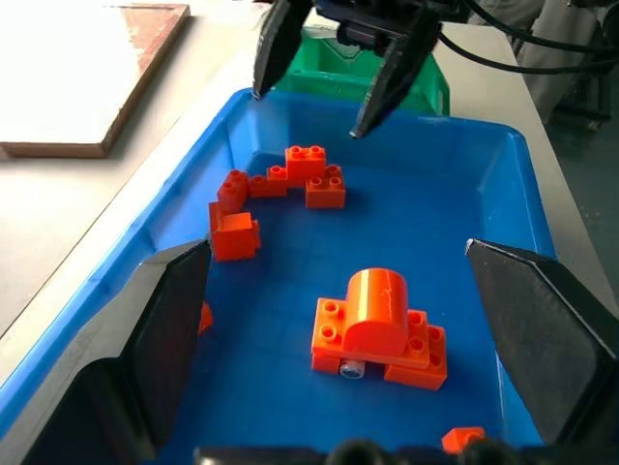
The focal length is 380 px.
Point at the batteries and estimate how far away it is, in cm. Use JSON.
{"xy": [354, 367], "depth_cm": 20.4}
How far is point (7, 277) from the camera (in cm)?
25.1
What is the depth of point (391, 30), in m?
0.204
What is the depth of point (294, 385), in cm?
20.8
